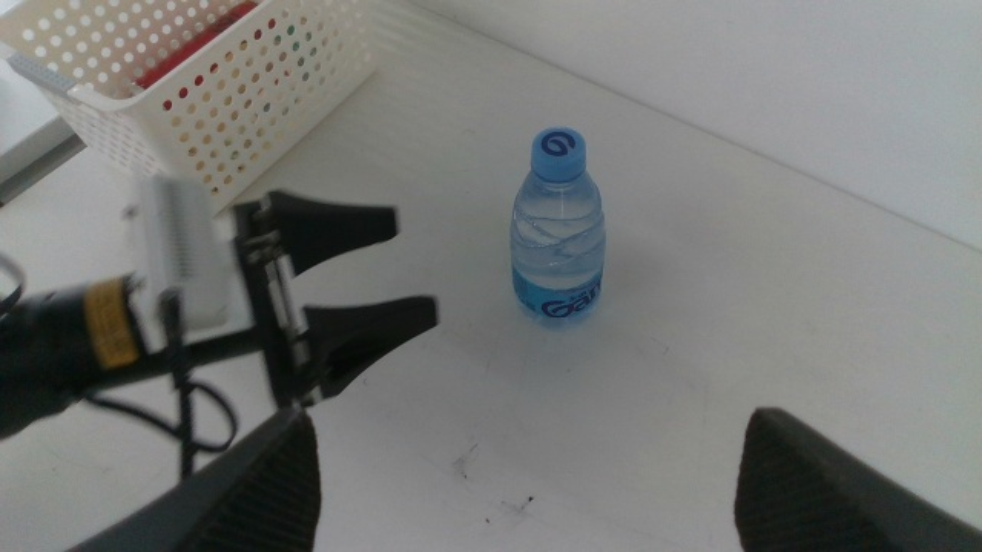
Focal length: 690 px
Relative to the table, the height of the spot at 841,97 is 3.4 in.
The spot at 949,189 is 1.8 in above the table.
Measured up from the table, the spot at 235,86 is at 3.8 in.
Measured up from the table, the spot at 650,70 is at 1.6 in.
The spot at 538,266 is 3.1 in above the table.
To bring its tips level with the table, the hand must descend 13.0 in.
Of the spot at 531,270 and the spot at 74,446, the spot at 74,446 is lower.
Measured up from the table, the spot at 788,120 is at 1.9 in.
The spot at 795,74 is 3.6 in above the table.
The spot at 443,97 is 0.0 in above the table.
